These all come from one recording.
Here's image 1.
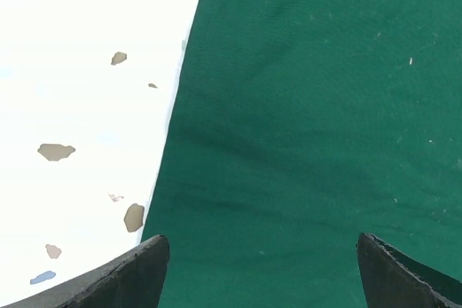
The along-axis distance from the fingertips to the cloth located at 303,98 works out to 4.5 inches.
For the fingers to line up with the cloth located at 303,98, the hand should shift 0.9 inches to the right.
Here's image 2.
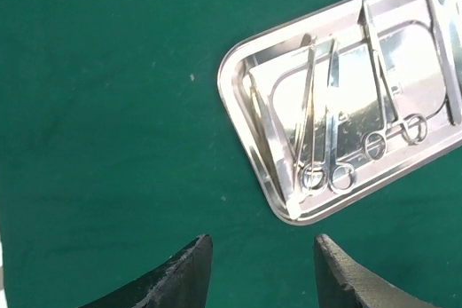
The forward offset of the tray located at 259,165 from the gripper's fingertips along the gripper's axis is 5.0 inches.
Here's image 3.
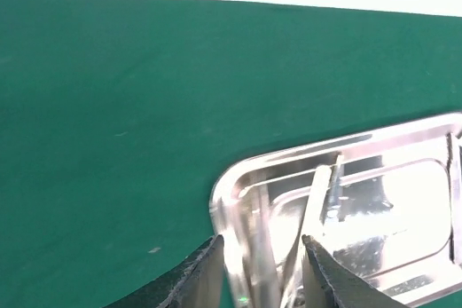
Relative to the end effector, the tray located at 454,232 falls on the right.
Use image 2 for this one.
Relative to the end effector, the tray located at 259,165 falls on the left.
